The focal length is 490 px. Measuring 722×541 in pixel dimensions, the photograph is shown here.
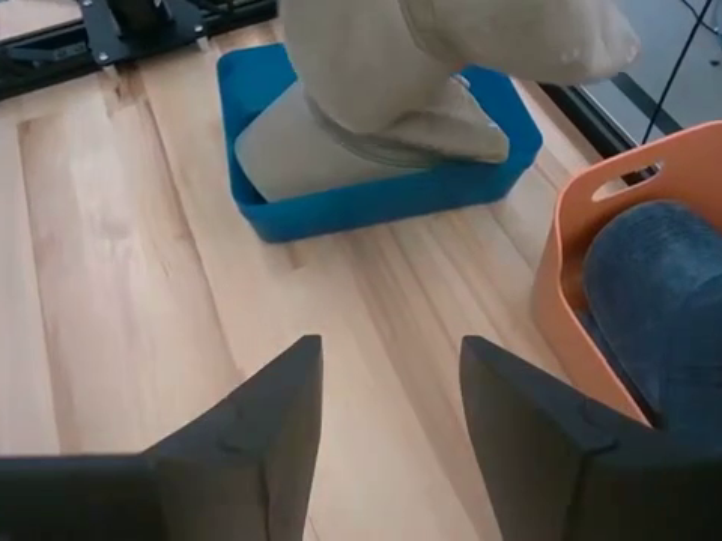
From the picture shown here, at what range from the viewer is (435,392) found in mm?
370

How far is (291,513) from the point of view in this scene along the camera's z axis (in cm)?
7.3

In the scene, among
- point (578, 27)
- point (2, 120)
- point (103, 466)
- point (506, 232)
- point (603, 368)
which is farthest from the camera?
point (2, 120)

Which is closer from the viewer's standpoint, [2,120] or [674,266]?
[674,266]

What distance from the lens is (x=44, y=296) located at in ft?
1.343

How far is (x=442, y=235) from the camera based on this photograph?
0.436m

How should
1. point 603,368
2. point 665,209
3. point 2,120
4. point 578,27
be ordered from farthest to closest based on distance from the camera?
point 2,120 > point 665,209 > point 603,368 > point 578,27

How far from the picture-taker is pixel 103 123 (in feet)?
1.657

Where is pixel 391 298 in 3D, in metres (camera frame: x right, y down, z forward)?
(0.025, 0.023, 0.407)

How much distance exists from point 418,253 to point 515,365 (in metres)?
0.341

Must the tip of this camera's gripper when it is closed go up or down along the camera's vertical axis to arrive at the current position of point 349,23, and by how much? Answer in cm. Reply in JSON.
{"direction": "up", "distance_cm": 16.0}

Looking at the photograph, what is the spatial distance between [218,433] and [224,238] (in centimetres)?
39.2

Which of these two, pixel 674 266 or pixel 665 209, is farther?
pixel 665 209

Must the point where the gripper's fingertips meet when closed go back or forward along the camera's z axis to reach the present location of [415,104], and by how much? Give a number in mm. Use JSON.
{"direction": "forward", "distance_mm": 215}

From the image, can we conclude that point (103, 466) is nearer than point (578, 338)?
Yes

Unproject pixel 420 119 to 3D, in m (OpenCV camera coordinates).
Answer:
(0.044, -0.113, 0.365)

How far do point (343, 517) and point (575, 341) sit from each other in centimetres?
19.7

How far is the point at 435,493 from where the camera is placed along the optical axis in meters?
0.336

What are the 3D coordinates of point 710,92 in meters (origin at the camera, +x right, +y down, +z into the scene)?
(1.190, -0.607, 1.673)

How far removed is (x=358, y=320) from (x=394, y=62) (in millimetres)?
199

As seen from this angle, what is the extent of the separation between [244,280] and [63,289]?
15.7cm

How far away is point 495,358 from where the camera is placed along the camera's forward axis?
0.302 ft

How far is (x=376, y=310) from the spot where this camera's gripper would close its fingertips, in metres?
0.293

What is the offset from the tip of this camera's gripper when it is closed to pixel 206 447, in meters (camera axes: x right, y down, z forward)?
(-0.027, 0.002, -0.051)

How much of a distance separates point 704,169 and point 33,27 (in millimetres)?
722

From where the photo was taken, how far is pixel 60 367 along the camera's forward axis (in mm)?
380

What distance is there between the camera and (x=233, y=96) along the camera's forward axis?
47.4cm
